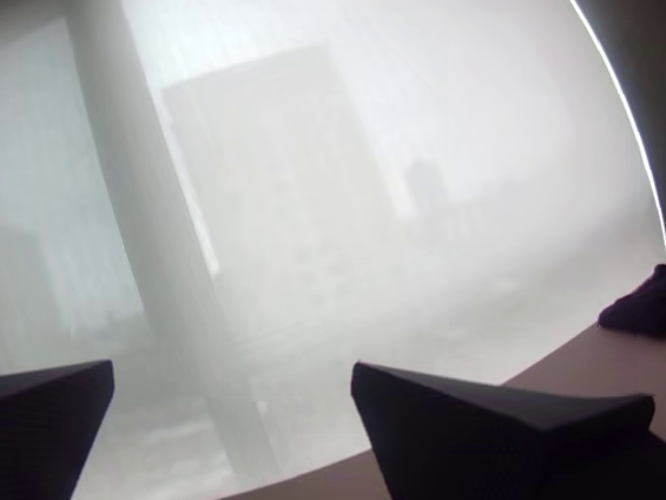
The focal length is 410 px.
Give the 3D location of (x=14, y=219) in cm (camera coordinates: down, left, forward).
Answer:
(-6.5, 58.4, 58.8)

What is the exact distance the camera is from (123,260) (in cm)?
62.9

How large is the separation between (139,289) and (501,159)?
0.757 m

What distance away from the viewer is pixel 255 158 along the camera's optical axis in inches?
27.23

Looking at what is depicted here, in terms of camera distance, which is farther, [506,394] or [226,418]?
[226,418]

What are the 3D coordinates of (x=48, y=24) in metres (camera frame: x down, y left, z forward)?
(-0.515, 0.575, 0.624)

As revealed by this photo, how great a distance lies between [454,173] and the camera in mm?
772

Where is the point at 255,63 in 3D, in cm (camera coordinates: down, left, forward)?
(-35.6, 13.1, 70.7)

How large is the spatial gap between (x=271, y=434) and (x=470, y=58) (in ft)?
2.872

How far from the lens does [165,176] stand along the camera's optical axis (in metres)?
0.656

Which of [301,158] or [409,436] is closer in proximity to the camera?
[409,436]

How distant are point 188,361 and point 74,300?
23.3 cm

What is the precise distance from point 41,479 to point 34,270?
71.9 cm

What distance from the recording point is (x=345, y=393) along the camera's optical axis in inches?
27.38

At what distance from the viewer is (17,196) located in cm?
59.2

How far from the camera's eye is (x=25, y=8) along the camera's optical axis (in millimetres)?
614

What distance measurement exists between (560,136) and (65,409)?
104.8 centimetres

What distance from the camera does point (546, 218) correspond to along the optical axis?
82.0 cm

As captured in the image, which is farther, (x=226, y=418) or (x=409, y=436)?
(x=226, y=418)

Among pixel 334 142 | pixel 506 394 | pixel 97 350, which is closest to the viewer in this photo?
pixel 506 394

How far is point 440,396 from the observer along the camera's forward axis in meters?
0.072

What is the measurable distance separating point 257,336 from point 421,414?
0.620 m

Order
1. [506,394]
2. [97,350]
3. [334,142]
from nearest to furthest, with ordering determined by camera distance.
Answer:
[506,394] < [97,350] < [334,142]
